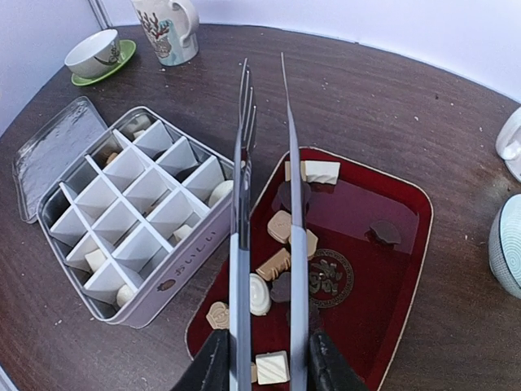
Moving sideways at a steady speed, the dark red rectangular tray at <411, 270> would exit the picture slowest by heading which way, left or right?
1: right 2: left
2: left
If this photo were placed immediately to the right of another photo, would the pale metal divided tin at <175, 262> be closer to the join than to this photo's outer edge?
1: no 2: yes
2: yes
